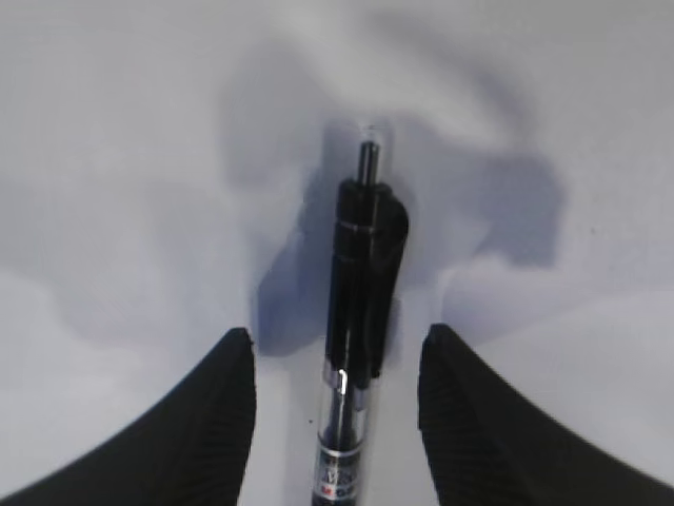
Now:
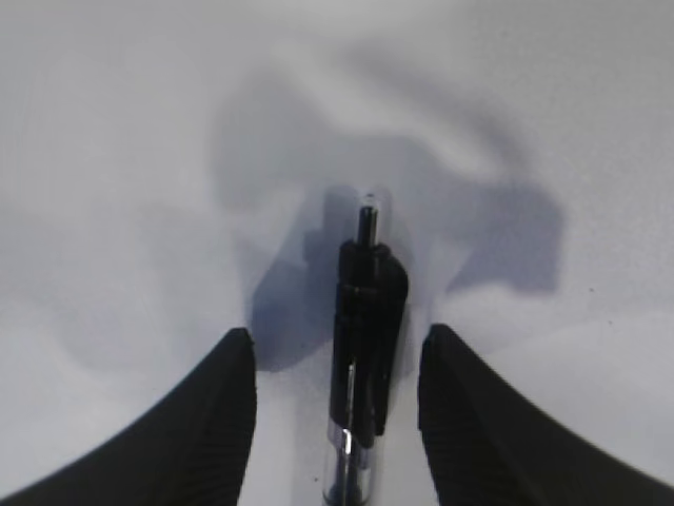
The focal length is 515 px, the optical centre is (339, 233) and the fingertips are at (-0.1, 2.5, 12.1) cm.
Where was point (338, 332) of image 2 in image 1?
[336, 271]
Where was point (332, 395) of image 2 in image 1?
[328, 335]
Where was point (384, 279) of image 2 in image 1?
[384, 217]
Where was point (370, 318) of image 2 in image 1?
[368, 258]
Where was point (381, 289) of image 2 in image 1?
[380, 227]
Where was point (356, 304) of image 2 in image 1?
[355, 243]
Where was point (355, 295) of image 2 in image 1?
[353, 234]
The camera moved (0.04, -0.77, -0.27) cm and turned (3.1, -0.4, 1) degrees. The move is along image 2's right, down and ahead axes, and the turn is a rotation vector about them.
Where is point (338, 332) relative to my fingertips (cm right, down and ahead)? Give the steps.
In image 1: (336, 271)
Lens distortion: small
Without the rotation = (336, 271) rotated by (-3.1, 0.4, -1) degrees = (341, 299)
Shift in y = 299 - 332 = -33 px
Pixels from centre = 299 - 233 = 66 px
Depth = (focal length * move down - pixels from centre * move ahead) / shift = (515 * (-0.77) - 66 * (-0.27)) / (-33) = (-396.55 - (-17.82)) / (-33) = -378.73 / (-33) = 11.5 cm
Right of the camera = (x - centre x) * depth / focal length = (338 - 339) * 11.5 / 515 = 0.0 cm
Down from the camera = (y - centre y) * depth / focal length = (332 - 233) * 11.5 / 515 = 2.2 cm
From the fingertips = (right, down, depth) - fingertips = (0.0, 2.2, 11.5) - (-0.1, 2.5, 12.1) = (0.1, -0.3, -0.6) cm
Would the fingertips close on that exact spot? yes
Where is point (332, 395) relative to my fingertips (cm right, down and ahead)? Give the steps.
In image 1: (328, 335)
Lens distortion: small
Without the rotation = (328, 335) rotated by (-3.1, 0.4, -1) degrees = (334, 364)
Shift in y = 364 - 395 = -31 px
Pixels from centre = 364 - 233 = 131 px
Depth = (focal length * move down - pixels from centre * move ahead) / shift = (515 * (-0.77) - 131 * (-0.27)) / (-31) = (-396.55 - (-35.37)) / (-31) = -361.18 / (-31) = 11.7 cm
Right of the camera = (x - centre x) * depth / focal length = (332 - 339) * 11.7 / 515 = -0.2 cm
Down from the camera = (y - centre y) * depth / focal length = (395 - 233) * 11.7 / 515 = 3.7 cm
From the fingertips = (right, down, depth) - fingertips = (-0.2, 3.7, 11.7) - (-0.1, 2.5, 12.1) = (-0.1, 1.2, -0.4) cm
Would the fingertips close on that exact spot? yes
